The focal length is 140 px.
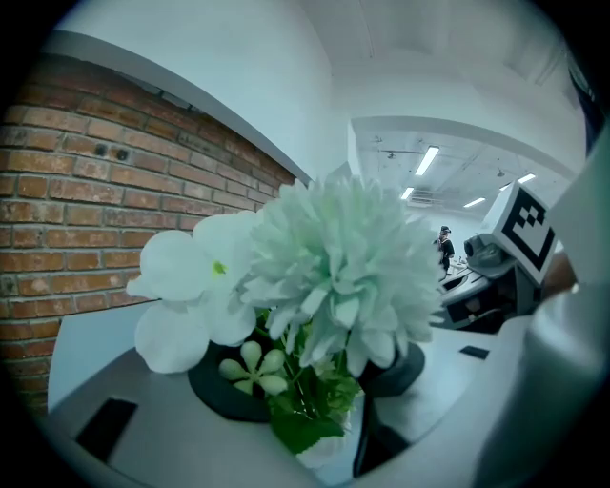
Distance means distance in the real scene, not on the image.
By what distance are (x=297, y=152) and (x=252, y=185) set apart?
1.092 feet

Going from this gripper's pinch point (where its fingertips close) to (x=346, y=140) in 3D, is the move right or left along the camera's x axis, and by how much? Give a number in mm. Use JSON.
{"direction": "right", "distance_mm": 300}

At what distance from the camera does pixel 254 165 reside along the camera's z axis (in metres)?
0.657

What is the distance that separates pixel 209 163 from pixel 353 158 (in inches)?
44.34

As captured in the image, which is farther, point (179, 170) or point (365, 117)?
point (365, 117)

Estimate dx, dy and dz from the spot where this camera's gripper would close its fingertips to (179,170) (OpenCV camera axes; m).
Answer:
(-0.437, -0.296, 0.252)

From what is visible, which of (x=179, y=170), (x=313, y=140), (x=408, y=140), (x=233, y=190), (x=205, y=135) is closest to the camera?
(x=179, y=170)

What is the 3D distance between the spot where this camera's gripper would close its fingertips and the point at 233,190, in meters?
0.643

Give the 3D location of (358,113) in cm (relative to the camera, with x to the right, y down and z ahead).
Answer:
(46.9, -116.7, 101.1)

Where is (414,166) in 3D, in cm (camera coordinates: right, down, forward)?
(267.1, -189.6, 287.2)

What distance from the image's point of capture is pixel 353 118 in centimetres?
104.1

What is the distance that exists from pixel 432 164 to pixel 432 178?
864 mm

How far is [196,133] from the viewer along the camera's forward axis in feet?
1.230

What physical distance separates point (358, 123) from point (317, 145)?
1.895ft

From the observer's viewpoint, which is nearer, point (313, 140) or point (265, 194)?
point (265, 194)

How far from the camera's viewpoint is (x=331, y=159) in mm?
1018

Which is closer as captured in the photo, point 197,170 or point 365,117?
point 197,170

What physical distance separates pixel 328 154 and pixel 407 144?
2.496 m

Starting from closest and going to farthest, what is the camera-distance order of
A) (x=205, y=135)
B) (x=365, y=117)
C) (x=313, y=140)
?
(x=205, y=135) < (x=313, y=140) < (x=365, y=117)

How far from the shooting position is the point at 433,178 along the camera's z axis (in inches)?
125.41

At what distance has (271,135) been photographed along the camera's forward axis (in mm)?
545

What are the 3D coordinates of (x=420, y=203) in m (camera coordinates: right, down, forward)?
(4.170, -1.419, 4.404)

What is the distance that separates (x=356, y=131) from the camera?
1.202 m

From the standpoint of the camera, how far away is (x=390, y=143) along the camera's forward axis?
231.0 centimetres

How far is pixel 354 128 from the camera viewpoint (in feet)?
3.827

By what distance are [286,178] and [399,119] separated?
1.156 m
